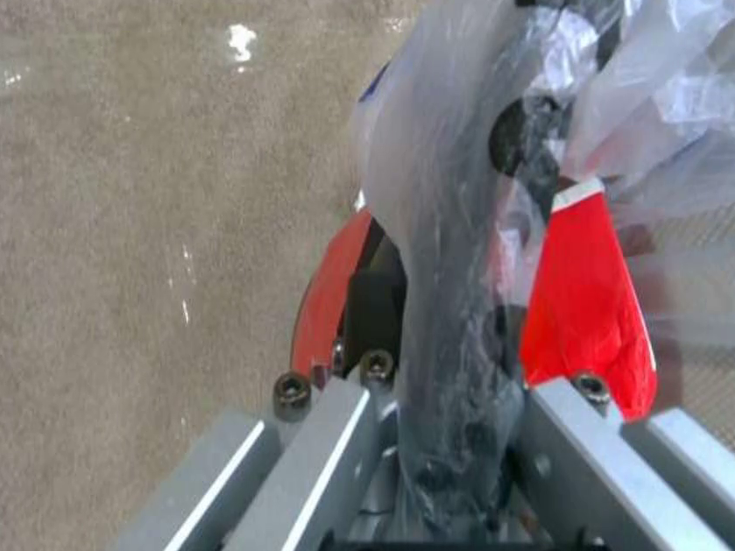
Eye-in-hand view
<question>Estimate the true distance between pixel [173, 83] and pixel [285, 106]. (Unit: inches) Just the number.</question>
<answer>4.6</answer>
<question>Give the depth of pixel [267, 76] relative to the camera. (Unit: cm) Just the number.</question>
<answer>48.2</answer>
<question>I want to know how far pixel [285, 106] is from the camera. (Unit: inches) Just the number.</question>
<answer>19.1</answer>
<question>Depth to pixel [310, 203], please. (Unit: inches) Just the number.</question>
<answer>19.0</answer>
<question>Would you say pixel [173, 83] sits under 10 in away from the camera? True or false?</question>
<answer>false</answer>
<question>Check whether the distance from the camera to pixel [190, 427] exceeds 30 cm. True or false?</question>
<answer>true</answer>
